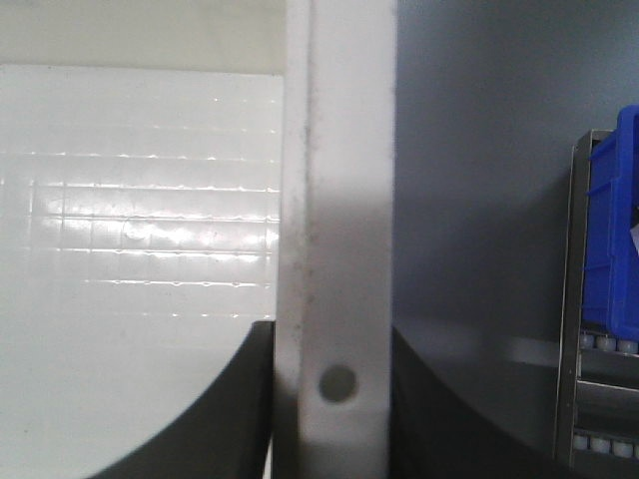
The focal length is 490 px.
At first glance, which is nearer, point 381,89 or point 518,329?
point 381,89

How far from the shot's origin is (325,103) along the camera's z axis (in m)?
0.082

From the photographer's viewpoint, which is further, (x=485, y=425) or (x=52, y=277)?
(x=52, y=277)

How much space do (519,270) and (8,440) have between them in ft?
3.115

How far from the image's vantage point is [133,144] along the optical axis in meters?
0.294

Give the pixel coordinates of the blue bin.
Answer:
(610, 240)

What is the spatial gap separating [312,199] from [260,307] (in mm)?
216

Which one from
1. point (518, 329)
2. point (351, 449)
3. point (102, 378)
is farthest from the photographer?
point (518, 329)

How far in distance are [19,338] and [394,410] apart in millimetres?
281

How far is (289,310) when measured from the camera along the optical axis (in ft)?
0.264

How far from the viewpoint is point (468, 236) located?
1030 mm

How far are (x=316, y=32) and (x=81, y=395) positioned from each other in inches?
10.85

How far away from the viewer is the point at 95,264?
28.9cm

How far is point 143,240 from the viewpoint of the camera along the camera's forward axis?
0.290 metres

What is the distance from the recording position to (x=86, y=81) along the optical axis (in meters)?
0.296

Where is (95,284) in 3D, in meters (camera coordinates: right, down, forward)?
(-0.130, 0.036, 0.288)

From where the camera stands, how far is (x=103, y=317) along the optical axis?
0.940ft

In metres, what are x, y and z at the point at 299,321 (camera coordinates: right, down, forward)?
(-0.003, 0.015, 0.076)
